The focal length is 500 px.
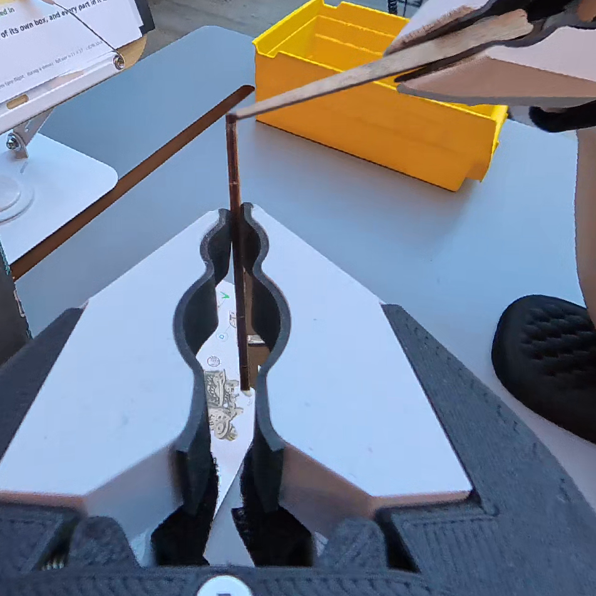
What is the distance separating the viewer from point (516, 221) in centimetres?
58.4

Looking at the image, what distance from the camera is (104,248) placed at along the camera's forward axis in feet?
1.467

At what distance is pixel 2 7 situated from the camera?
318 millimetres

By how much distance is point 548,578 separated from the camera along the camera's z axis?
6.3cm

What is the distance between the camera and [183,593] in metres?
0.053

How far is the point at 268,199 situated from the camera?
1.756ft

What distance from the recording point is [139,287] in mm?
98

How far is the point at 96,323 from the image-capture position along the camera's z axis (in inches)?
3.50

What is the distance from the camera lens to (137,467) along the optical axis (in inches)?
2.65
